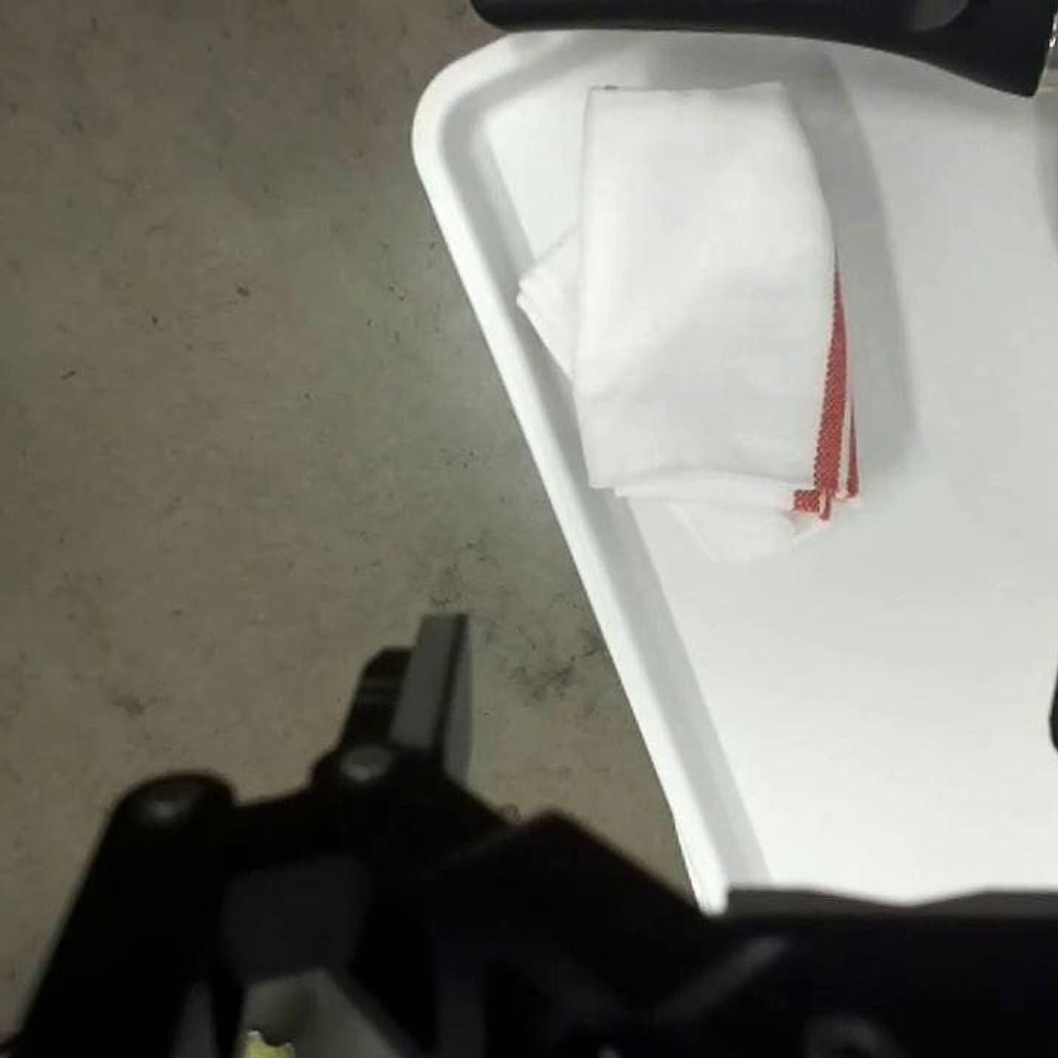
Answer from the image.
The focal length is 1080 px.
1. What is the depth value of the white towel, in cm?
About 37.5 centimeters
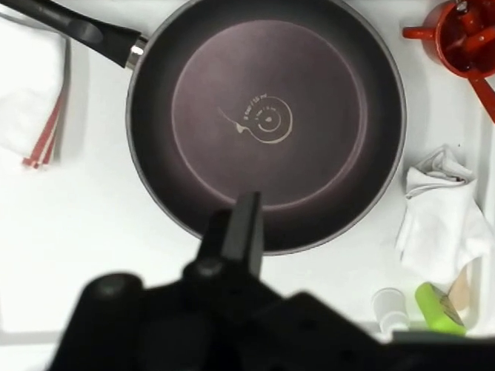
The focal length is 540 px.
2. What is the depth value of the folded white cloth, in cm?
About 58.2 centimeters
